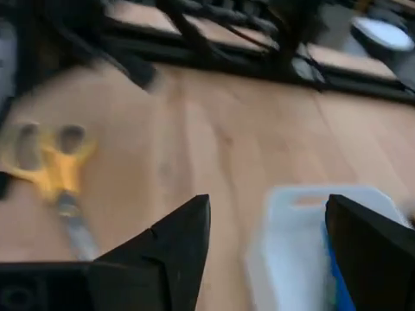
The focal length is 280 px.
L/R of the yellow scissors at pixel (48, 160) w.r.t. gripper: Left.
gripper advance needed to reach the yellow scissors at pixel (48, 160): 14.1 cm.
